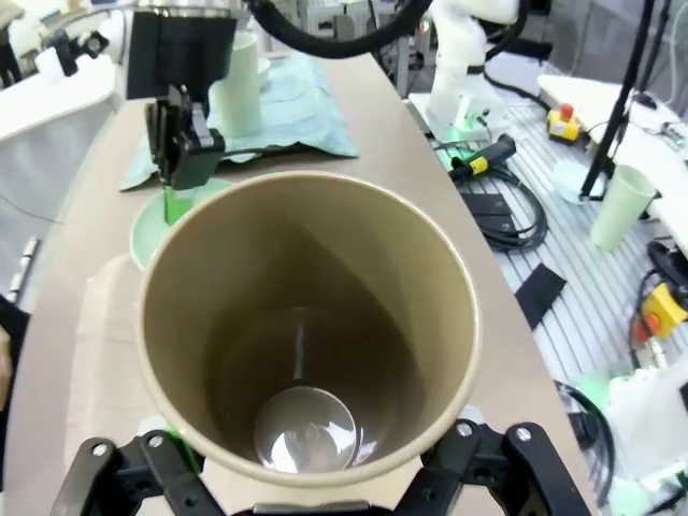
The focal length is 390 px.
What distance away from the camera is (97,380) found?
0.332 metres

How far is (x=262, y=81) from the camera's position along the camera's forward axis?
2.304 ft

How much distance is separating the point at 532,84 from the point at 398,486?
2.514 m

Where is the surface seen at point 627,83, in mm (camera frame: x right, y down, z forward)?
(456, -286, 439)

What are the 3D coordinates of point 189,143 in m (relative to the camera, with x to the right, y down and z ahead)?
(-0.100, -0.084, 0.246)

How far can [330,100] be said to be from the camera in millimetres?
673

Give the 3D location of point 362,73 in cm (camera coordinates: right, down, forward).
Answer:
(5.8, -41.8, 77.9)

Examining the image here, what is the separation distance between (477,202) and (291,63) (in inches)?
19.49

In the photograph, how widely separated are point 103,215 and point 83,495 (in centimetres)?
54.3

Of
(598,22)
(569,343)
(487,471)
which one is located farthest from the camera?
(598,22)

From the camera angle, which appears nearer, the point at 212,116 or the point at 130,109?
the point at 212,116

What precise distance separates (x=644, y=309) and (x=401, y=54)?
7.038 feet

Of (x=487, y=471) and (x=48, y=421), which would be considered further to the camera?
(x=48, y=421)

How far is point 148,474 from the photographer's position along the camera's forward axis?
82mm

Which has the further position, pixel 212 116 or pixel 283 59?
pixel 283 59

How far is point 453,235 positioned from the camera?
465 millimetres

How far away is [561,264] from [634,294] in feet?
0.538

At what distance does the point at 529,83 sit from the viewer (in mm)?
2058

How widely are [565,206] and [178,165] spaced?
74.3cm

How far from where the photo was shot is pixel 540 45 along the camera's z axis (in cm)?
186.6

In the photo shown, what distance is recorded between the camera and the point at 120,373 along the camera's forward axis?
341mm

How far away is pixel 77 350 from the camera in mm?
369

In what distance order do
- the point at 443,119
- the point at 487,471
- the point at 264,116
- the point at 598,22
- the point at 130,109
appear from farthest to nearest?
the point at 598,22, the point at 443,119, the point at 130,109, the point at 264,116, the point at 487,471
